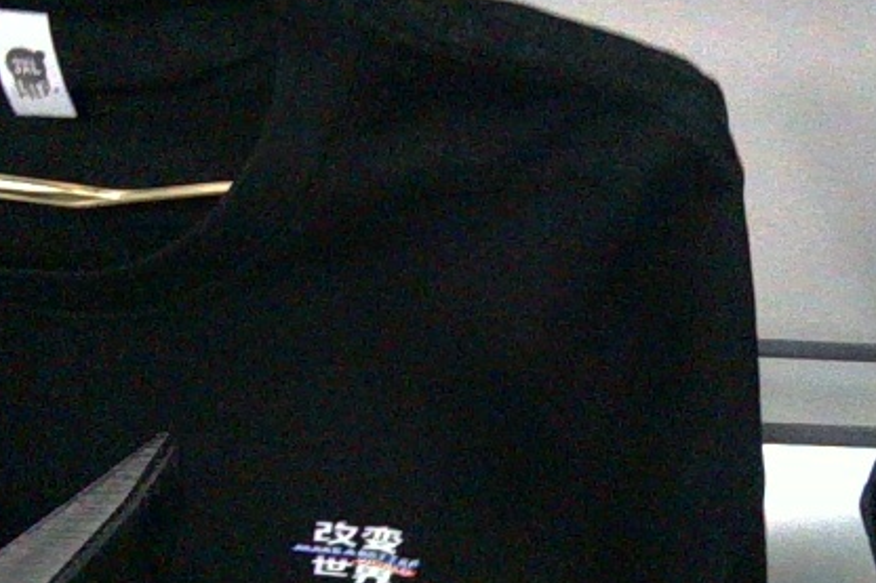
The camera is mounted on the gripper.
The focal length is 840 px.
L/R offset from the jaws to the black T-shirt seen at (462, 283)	left 0.4cm
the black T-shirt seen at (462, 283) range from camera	23.6cm
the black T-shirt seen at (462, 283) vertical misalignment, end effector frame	down 4.3cm
